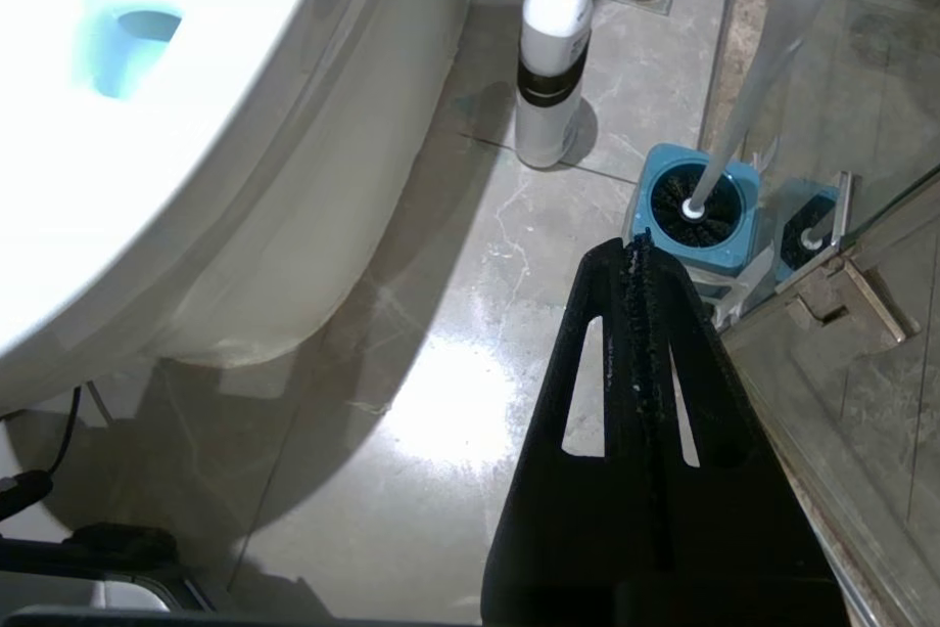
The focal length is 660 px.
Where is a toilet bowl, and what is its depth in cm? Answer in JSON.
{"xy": [174, 95], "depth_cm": 29.2}
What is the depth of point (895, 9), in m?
0.799
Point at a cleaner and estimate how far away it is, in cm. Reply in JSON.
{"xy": [559, 3], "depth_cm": 52.0}
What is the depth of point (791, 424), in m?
0.621
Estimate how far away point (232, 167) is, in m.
0.315
